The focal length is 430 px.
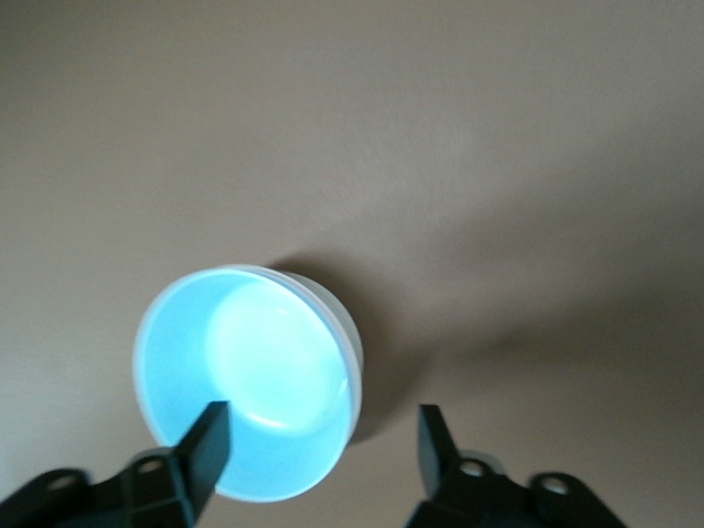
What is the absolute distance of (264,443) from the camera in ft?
0.82

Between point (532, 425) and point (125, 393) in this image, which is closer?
point (532, 425)

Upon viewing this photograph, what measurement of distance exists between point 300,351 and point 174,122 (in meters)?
0.16

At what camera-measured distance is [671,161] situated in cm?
19.5

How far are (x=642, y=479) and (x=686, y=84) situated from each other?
194mm

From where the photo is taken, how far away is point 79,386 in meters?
0.32

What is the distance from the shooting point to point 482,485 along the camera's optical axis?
104mm

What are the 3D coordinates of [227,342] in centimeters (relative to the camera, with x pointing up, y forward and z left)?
(-4.8, 26.3, 7.9)

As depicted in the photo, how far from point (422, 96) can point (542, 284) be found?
0.12 meters

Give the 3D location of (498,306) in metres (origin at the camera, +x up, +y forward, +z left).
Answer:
(-0.022, 0.227, -0.077)

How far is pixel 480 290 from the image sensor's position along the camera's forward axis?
228 mm

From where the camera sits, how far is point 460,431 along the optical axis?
0.793 feet

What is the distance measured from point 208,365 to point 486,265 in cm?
17.6

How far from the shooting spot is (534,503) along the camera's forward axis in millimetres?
100

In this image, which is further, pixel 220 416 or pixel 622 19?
pixel 622 19

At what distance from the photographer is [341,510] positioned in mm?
271

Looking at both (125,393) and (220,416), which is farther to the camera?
(125,393)

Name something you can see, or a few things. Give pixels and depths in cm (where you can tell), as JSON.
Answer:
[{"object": "blue bowl", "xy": [248, 380], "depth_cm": 26.3}, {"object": "pale outer wall", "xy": [350, 330]}]
